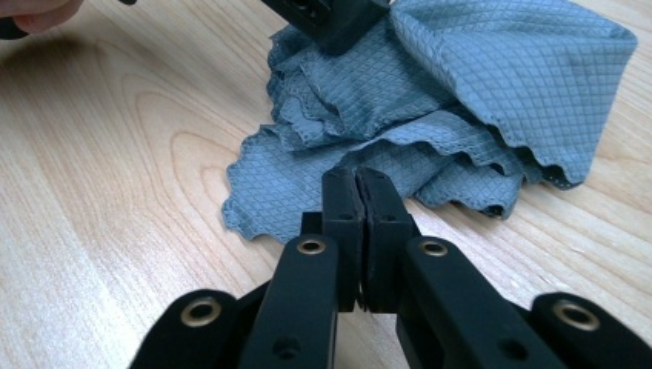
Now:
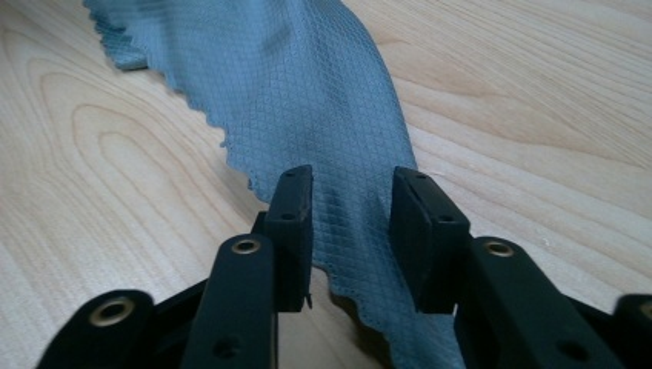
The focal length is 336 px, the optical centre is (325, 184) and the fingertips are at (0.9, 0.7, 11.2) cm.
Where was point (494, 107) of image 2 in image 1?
[632, 175]
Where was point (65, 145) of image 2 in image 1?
[165, 178]
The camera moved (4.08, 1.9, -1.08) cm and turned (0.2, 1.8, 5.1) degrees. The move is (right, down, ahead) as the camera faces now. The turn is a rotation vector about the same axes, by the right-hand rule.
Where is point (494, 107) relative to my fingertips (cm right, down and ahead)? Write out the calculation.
In image 1: (632, 175)
Lens distortion: small
Corrected for the turn = (632, 175) rotated by (-0.2, -1.8, -5.1) degrees = (611, 150)
Disparity in x = 611 - 494 = 117 px
Pixels from centre = 611 - 325 = 286 px
Depth = (focal length * move right - pixels from centre * move ahead) / disparity = (336 * 4.08 - 286 * (-1.08)) / 117 = (1370.88 - (-308.88)) / 117 = 1679.76 / 117 = 14.4 cm
Right of the camera = (x - centre x) * depth / focal length = (494 - 325) * 14.4 / 336 = 7.2 cm
Down from the camera = (y - centre y) * depth / focal length = (107 - 184) * 14.4 / 336 = -3.3 cm
Offset = (right, down, depth) - fingertips = (7.2, -3.3, 14.4) - (0.9, 0.7, 11.2) = (6.3, -4.0, 3.2) cm
Is that point where the fingertips would close? no
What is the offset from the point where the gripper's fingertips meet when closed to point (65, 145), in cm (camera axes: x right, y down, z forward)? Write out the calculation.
In image 1: (165, 178)
Lens distortion: small
Corrected for the turn = (165, 178) rotated by (-0.2, -1.8, -5.1) degrees = (152, 194)
Disparity in x = 152 - 65 = 87 px
Pixels from centre = 152 - 325 = -173 px
Depth = (focal length * move right - pixels from centre * move ahead) / disparity = (336 * 4.08 - (-173) * (-1.08)) / 87 = (1370.88 - 186.84) / 87 = 1184.04 / 87 = 13.6 cm
Right of the camera ≈ -10.7 cm
Down from the camera ≈ -1.6 cm
Offset = (right, down, depth) - fingertips = (-10.7, -1.6, 13.6) - (0.9, 0.7, 11.2) = (-11.6, -2.3, 2.4) cm
Is that point where the fingertips would close? no
